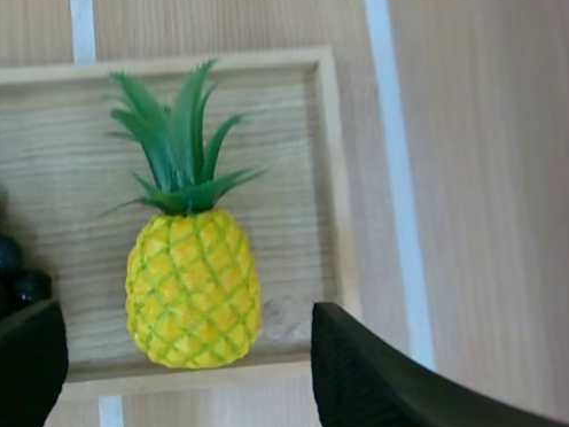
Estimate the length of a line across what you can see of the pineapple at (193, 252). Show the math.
Real size: about 11.7 cm
Edges: (181, 87), (203, 368)
Apparent size = sqrt((203 - 181)^2 + (368 - 87)^2) = 282 px
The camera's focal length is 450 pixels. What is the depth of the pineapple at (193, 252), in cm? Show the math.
Depth = focal length * real size / apparent size = 450 * 11.7 / 282 = 18.7 cm
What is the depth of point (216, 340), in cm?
17.6
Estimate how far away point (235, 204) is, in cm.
23.4
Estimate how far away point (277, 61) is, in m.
0.225
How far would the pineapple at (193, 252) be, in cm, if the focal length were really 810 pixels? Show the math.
Depth = focal length * real size / apparent size = 810 * 11.7 / 282 = 33.6 cm
